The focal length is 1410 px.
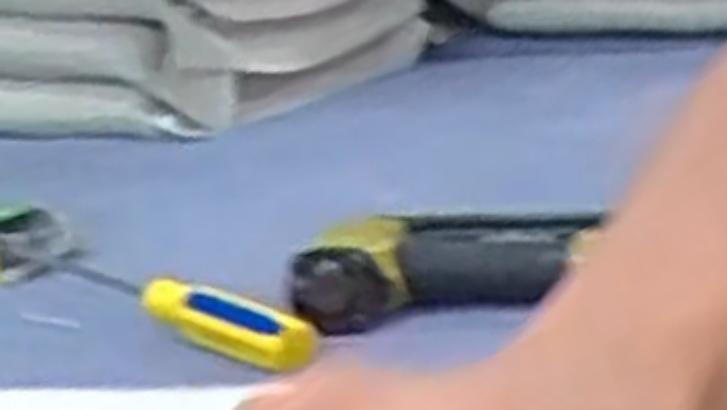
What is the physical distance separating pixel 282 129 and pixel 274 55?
3.80 inches

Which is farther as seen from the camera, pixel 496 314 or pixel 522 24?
pixel 522 24

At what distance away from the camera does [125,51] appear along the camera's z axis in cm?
132.2

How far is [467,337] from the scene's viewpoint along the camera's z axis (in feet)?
2.357

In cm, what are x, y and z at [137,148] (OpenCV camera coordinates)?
(-19.8, -5.0, 127.1)

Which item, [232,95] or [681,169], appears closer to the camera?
[681,169]

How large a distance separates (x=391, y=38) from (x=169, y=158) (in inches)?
16.72

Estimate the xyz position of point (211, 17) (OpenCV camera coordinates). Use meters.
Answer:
(-0.142, -0.175, 1.336)

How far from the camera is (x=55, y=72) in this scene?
137.4 centimetres

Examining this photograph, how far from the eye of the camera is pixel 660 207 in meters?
0.359

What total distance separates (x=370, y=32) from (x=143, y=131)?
338 millimetres

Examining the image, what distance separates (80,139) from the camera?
131.6 centimetres

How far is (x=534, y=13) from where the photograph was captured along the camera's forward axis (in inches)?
66.00

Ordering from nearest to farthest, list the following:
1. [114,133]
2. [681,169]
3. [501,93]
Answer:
1. [681,169]
2. [114,133]
3. [501,93]

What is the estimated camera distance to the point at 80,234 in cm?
94.5

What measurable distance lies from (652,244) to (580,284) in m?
0.026

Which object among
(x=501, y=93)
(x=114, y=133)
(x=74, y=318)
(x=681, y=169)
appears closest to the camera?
(x=681, y=169)

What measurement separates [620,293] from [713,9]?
142.8 cm

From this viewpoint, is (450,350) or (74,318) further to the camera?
(74,318)

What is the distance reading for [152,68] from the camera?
1.302 metres

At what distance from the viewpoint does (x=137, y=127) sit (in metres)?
1.313

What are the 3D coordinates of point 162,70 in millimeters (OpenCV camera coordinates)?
(-181, -122, 1302)

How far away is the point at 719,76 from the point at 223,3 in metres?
0.985
